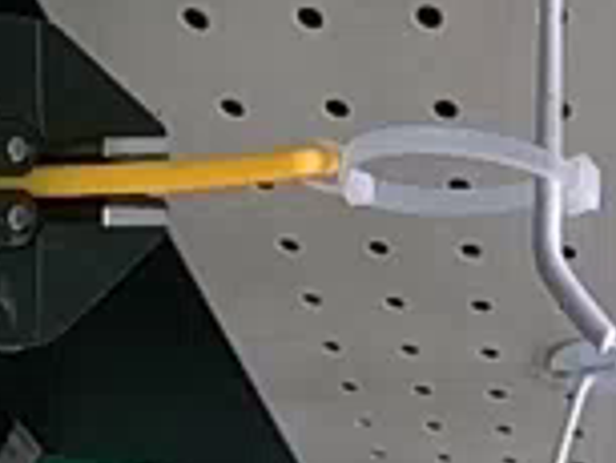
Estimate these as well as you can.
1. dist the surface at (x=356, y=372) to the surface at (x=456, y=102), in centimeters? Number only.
14.8
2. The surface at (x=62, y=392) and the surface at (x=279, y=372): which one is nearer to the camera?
surface at (x=279, y=372)
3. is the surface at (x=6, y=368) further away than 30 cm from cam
Yes
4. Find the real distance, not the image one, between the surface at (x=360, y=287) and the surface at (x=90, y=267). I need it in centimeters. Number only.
15.5
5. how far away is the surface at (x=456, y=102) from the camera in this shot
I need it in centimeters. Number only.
21.9
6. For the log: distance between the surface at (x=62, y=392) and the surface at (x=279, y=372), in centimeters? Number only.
28.5
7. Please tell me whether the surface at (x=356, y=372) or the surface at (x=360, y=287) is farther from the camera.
surface at (x=356, y=372)
